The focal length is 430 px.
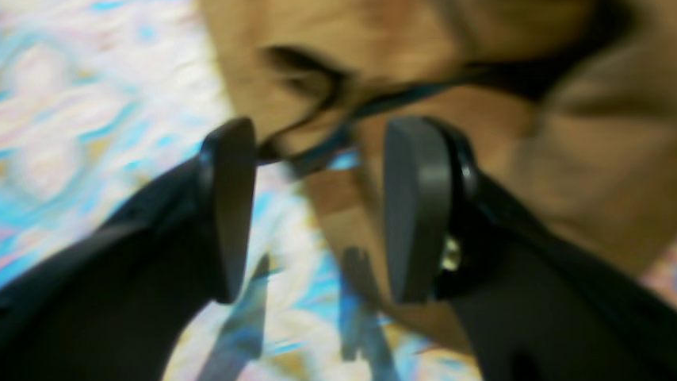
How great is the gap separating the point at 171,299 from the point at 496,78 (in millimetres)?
224

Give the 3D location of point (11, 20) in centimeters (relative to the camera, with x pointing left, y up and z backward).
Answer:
(19.0, 9.9, -24.2)

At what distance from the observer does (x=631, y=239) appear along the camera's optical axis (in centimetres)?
22.3

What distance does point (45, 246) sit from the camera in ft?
0.698

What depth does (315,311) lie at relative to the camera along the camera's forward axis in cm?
21.5

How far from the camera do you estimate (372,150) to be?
0.237m

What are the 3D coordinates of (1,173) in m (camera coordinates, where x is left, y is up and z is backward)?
(0.176, 0.009, -0.221)

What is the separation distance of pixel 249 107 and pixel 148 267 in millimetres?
168

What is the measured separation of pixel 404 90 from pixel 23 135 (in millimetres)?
210

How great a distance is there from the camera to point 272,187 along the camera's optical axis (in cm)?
22.8

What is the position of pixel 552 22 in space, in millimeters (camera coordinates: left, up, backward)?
(-112, 88, -223)

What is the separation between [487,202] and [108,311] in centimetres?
7.0

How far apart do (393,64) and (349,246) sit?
10.7 centimetres

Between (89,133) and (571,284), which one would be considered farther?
(89,133)

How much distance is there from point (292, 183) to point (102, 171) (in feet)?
0.328

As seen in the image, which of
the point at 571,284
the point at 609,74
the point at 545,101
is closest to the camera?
the point at 571,284

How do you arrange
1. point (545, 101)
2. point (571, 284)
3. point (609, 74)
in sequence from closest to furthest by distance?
1. point (571, 284)
2. point (609, 74)
3. point (545, 101)

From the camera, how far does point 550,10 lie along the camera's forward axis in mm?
219

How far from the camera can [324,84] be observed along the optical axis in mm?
239

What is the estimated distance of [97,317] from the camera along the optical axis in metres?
0.066

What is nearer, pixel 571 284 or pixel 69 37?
pixel 571 284

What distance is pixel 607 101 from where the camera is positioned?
0.198 m

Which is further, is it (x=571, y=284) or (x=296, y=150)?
(x=296, y=150)
